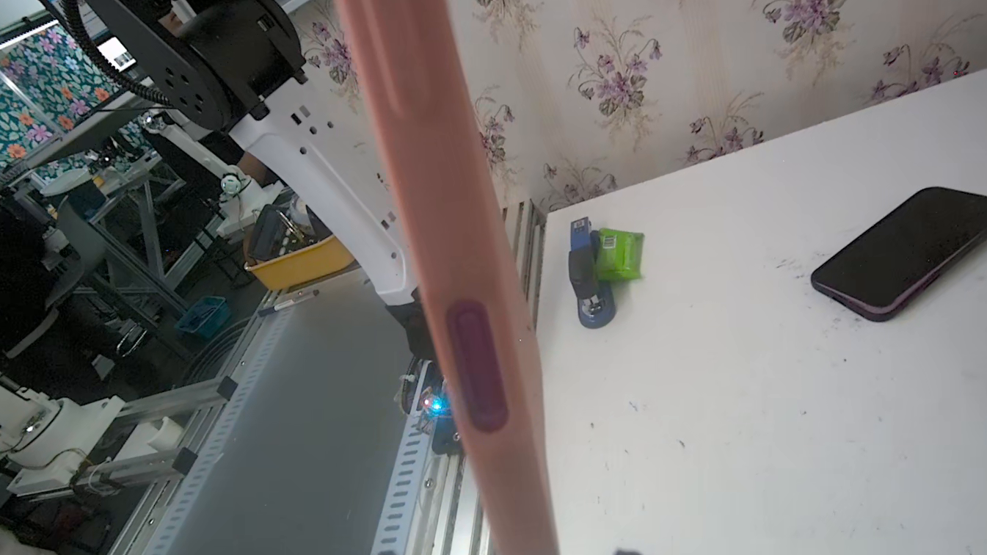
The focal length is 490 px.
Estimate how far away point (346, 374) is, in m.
0.69
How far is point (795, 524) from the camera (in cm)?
34.2
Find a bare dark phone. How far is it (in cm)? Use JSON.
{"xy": [911, 255], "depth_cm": 42.3}
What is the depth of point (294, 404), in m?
0.70
